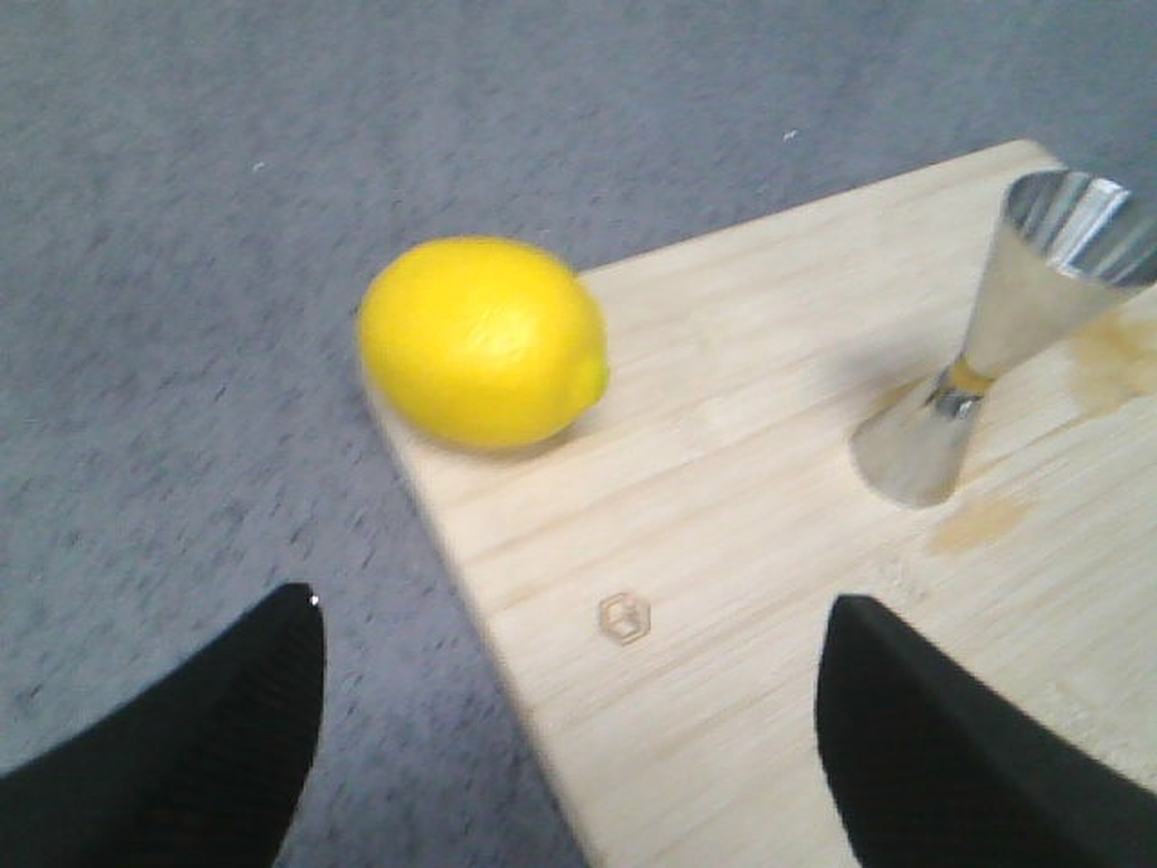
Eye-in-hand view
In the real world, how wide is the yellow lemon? about 7.8 centimeters
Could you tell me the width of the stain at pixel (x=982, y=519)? about 1.7 centimeters
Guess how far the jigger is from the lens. about 26.1 centimeters
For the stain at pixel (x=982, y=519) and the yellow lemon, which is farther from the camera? the stain
